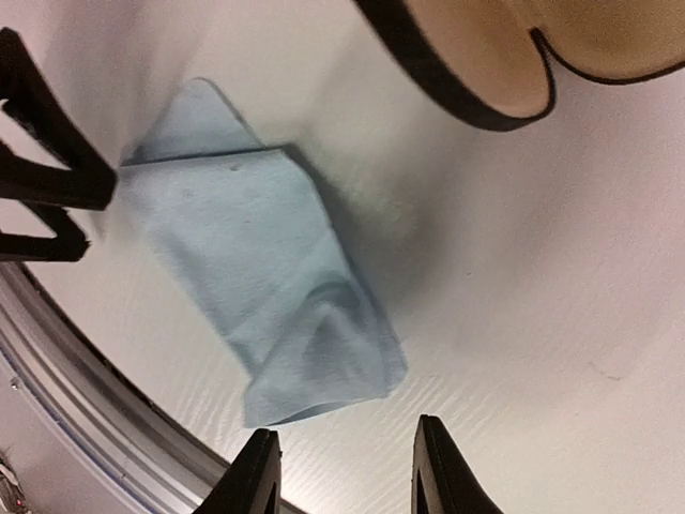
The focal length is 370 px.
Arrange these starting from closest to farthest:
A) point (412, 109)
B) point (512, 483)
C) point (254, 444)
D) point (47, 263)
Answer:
point (254, 444) < point (412, 109) < point (512, 483) < point (47, 263)

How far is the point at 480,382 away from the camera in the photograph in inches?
4.62

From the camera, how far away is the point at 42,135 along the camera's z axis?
0.100 meters

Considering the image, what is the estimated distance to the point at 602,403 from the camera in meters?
0.105

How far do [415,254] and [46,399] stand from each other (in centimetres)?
27.4

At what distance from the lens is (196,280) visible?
14.0 centimetres

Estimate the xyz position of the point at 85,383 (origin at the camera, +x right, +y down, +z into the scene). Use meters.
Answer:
(-0.155, 0.078, 0.183)

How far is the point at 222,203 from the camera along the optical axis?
0.128 meters

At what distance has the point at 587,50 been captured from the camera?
0.236ft

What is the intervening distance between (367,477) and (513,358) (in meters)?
0.083

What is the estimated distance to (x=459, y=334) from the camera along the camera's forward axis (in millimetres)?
115

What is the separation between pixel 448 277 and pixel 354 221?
3.5cm

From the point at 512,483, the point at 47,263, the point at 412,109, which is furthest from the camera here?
the point at 47,263

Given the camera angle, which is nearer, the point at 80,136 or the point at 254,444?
the point at 254,444

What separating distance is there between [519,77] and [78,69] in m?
0.189

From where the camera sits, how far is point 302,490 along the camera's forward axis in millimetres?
156

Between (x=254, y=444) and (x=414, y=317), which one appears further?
(x=414, y=317)

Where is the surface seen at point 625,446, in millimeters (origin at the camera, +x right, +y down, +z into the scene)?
(120, 78, 105)

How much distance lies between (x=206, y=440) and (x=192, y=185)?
0.127m

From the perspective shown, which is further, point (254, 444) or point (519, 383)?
point (519, 383)

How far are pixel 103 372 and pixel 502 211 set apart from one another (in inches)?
9.43

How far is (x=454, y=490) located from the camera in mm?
60

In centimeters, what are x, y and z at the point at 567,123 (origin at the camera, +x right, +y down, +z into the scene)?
(6.9, -4.0, 9.0)
